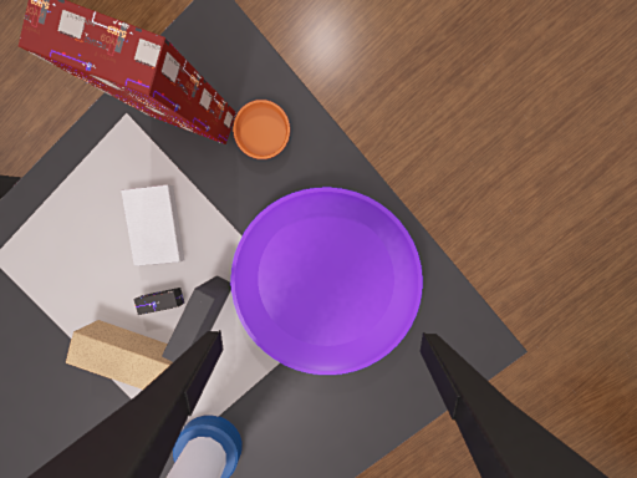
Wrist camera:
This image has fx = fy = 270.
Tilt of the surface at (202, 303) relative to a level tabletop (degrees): 0°
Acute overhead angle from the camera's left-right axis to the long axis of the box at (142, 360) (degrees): 19°
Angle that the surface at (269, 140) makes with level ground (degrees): 0°
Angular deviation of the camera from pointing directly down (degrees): 6°
